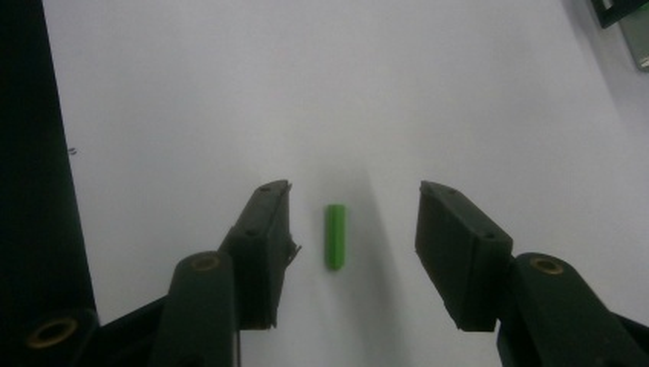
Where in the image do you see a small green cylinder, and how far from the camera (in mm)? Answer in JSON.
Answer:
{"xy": [334, 234], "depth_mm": 134}

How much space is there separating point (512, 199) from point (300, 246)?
0.09 meters

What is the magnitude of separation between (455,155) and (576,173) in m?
0.05

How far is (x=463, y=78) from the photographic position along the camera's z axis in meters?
0.14

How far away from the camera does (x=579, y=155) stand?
142 millimetres

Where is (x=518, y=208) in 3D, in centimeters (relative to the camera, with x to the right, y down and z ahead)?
(8.1, 1.1, 13.8)

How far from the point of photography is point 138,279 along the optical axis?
132mm

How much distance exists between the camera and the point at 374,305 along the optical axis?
0.13m

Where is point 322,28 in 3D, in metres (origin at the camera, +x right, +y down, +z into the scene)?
(-0.001, -0.068, 0.146)

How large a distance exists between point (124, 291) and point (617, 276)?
20.0cm

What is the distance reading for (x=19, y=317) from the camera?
0.419 feet

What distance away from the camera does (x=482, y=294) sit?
73 mm

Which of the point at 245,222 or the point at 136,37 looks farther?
the point at 136,37

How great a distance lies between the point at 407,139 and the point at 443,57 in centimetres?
4.1

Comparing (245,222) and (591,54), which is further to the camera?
(591,54)

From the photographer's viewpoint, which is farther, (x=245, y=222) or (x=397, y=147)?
(x=397, y=147)

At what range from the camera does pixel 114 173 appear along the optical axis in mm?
136

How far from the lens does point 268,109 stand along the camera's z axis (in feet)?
0.46
